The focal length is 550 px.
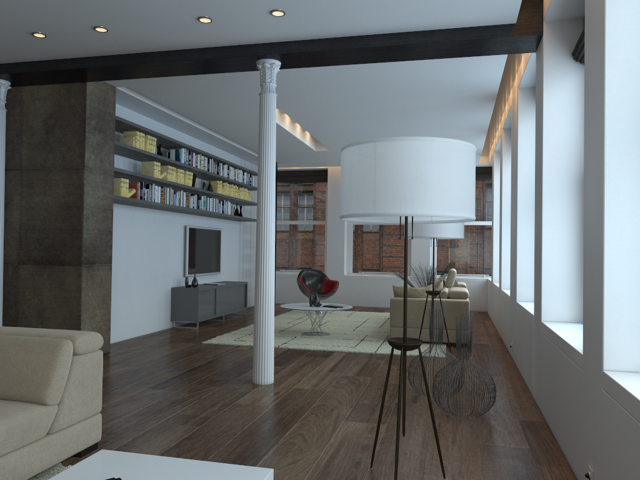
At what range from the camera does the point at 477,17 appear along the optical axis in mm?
4240

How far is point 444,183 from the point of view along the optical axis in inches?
102

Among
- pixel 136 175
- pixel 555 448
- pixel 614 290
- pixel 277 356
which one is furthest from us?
pixel 136 175

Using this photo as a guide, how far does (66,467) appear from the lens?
2.95m

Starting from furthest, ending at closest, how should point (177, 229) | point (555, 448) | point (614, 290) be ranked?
point (177, 229) → point (555, 448) → point (614, 290)

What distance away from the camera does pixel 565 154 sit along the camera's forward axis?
4.24m

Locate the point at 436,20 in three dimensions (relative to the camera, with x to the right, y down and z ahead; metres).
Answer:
(0.91, -1.71, 4.31)

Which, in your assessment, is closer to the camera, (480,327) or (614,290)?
(614,290)

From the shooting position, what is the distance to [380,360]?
238 inches

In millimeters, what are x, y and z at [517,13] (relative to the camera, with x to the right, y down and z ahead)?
(1486, -1702, 4164)

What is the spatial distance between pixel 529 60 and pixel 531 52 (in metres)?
0.51

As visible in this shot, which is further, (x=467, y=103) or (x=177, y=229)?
(x=177, y=229)

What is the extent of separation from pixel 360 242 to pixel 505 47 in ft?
25.8

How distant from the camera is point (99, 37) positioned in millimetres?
4775

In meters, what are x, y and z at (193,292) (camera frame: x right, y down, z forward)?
(-1.88, 0.78, 8.24)

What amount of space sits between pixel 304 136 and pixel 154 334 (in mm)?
3983

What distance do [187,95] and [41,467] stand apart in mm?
4694

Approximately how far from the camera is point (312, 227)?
12.5 meters

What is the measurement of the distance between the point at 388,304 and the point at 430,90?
633cm

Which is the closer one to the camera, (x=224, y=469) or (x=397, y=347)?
(x=224, y=469)

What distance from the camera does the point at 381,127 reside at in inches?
318

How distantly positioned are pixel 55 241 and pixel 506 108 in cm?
577

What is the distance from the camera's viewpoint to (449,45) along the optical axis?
4.55 metres
